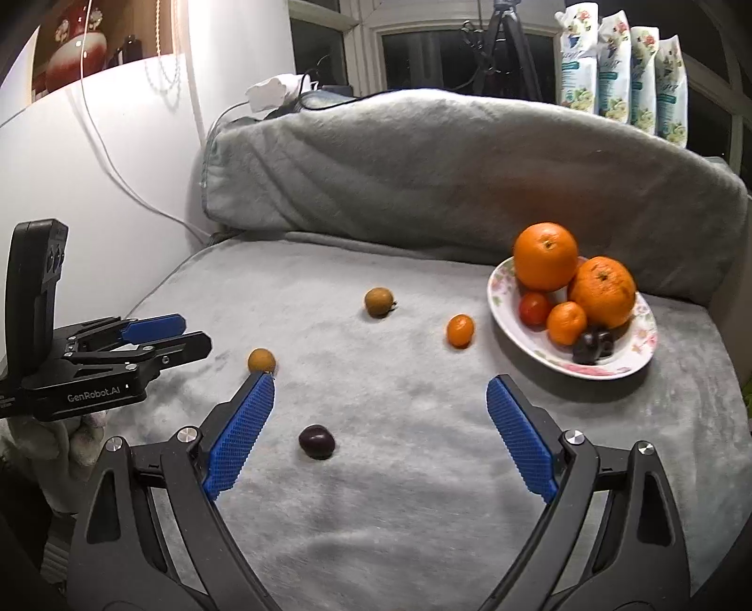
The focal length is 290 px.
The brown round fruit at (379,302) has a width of 2.9 centimeters.
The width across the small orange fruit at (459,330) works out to 2.6 centimeters.
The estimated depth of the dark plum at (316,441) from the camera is 16.3 centimeters.
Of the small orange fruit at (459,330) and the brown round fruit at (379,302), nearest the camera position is the small orange fruit.
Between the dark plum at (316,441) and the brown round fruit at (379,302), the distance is 14.3 centimeters.
